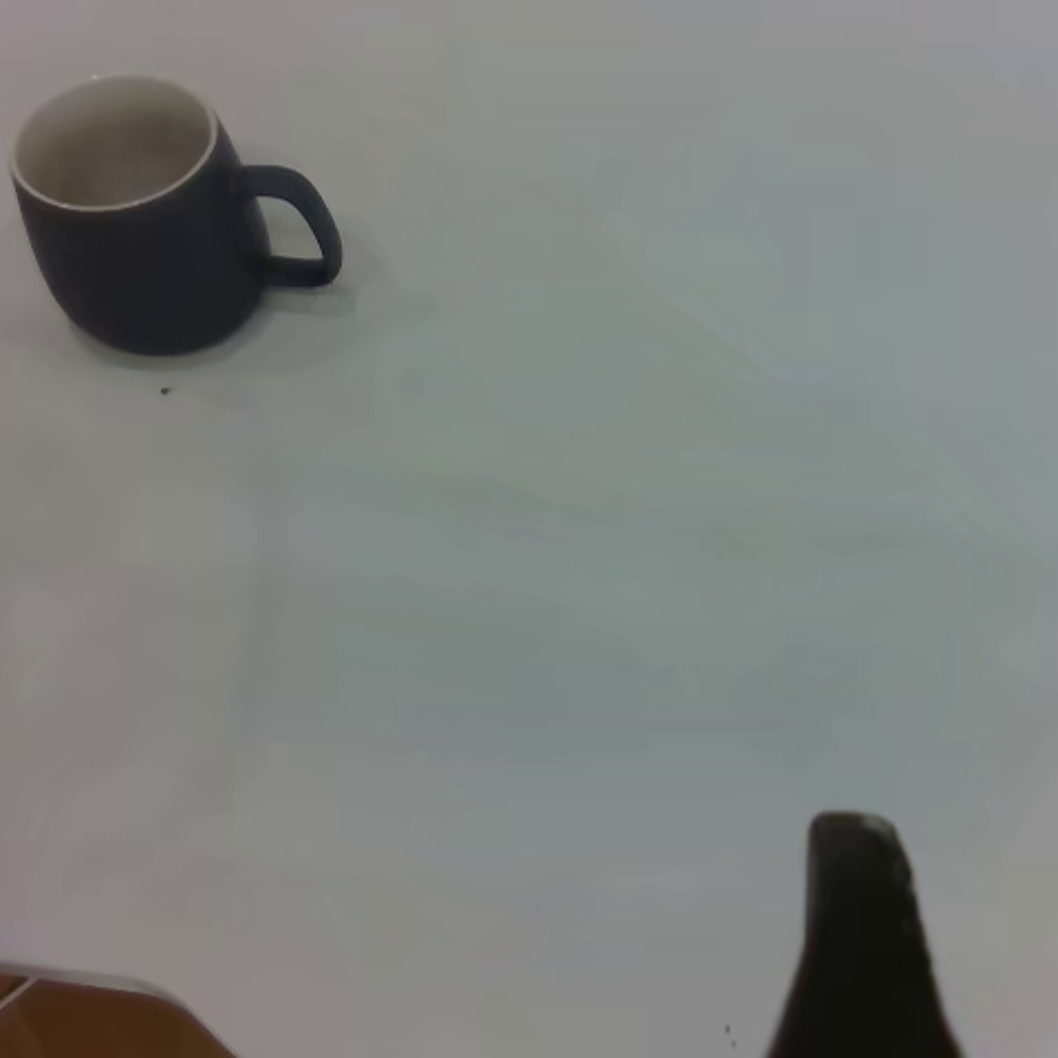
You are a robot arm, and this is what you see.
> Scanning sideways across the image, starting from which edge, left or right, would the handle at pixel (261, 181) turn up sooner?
Left.
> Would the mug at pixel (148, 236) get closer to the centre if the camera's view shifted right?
No.
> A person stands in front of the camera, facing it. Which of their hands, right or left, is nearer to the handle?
Right.
